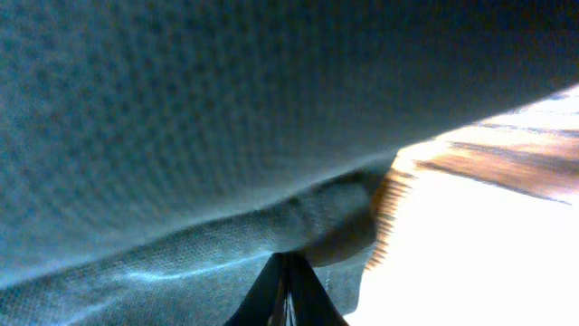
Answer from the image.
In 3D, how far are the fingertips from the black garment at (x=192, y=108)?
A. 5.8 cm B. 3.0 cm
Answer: A
